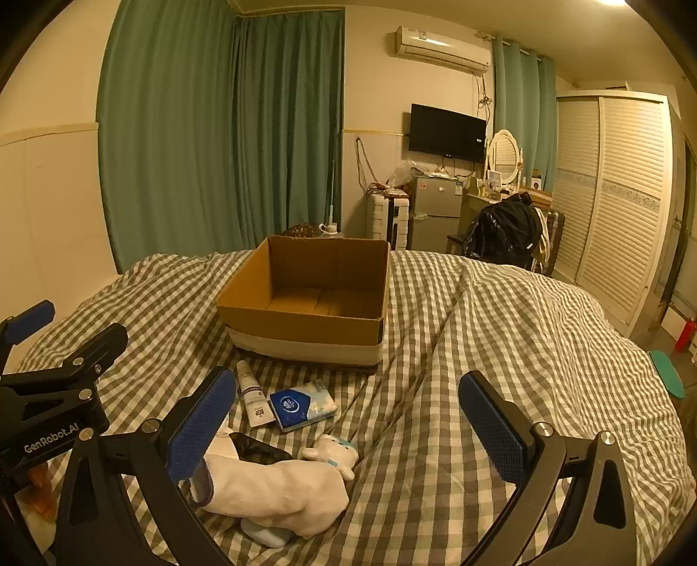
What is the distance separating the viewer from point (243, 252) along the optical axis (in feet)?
2.06

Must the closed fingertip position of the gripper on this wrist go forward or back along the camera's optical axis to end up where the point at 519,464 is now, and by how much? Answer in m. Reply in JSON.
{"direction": "back", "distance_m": 0.076}

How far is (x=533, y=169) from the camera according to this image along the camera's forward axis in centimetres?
202.8

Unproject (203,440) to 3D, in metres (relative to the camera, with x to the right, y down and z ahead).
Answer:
(-0.048, 0.049, 0.070)

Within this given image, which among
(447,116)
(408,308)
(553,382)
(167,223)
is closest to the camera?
(553,382)

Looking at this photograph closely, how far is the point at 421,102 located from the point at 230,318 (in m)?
2.39

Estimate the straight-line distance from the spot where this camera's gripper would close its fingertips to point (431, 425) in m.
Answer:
0.12

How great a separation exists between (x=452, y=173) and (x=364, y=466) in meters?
2.44

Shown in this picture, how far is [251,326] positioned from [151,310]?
187 mm

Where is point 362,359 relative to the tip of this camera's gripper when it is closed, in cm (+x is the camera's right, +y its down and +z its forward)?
(1.6, 5.0, 21.0)

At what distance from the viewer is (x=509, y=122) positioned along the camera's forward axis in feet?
6.06

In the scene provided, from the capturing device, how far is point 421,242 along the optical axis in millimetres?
2016

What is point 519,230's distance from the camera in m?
1.18

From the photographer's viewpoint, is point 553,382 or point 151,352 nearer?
point 553,382

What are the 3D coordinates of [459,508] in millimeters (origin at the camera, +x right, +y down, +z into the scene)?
(69, 135, 116)

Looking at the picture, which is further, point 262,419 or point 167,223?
point 167,223

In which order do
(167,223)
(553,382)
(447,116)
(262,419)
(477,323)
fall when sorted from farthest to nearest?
(447,116), (167,223), (477,323), (262,419), (553,382)

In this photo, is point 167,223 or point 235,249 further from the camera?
point 235,249

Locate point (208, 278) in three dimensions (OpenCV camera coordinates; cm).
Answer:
(-28.4, -2.8, 49.1)

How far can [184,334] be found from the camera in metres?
0.35

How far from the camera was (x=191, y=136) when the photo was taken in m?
1.18

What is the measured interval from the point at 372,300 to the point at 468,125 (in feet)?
7.51

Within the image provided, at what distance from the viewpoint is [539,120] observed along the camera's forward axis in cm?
178.9

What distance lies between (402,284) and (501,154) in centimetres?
235.3

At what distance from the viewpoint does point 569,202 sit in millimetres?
1904

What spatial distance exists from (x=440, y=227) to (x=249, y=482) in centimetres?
208.9

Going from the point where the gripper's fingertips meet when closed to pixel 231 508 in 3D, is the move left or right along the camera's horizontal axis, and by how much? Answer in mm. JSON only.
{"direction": "left", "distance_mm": 83}
